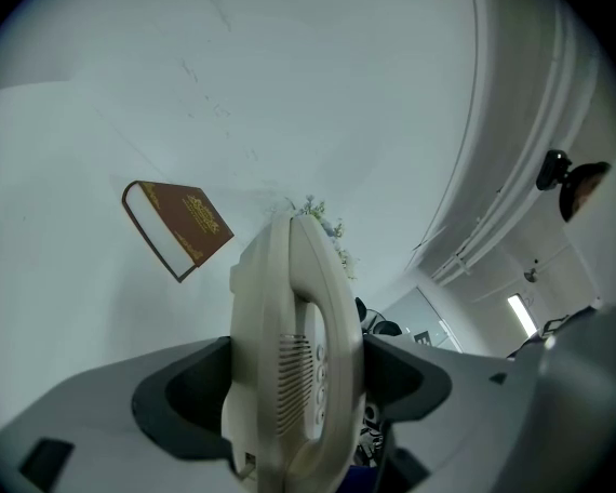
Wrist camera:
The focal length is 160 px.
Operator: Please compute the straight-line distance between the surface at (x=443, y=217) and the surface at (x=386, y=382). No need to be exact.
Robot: 2127 millimeters
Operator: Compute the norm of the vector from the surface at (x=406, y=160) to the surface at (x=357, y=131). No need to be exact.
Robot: 360 millimeters
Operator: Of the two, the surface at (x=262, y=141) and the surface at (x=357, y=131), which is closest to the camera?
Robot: the surface at (x=262, y=141)
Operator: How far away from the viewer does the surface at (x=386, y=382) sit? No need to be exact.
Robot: 75 millimeters
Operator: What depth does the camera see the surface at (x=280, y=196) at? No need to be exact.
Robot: 500 millimeters
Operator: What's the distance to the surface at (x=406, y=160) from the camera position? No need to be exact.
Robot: 653 millimeters
